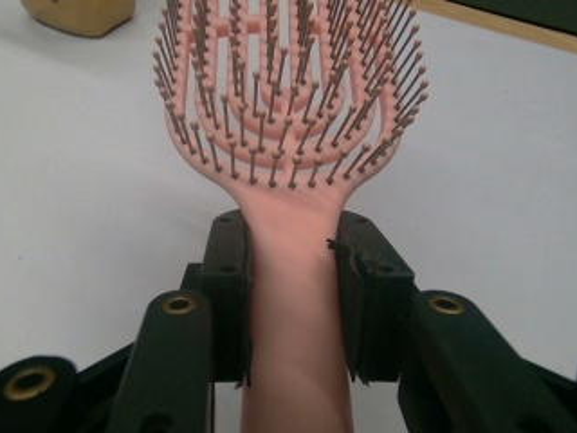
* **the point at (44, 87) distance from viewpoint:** 24.0cm
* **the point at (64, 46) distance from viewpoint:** 27.2cm
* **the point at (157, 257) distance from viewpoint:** 17.7cm
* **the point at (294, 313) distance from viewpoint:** 8.5cm
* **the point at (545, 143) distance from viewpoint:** 27.2cm
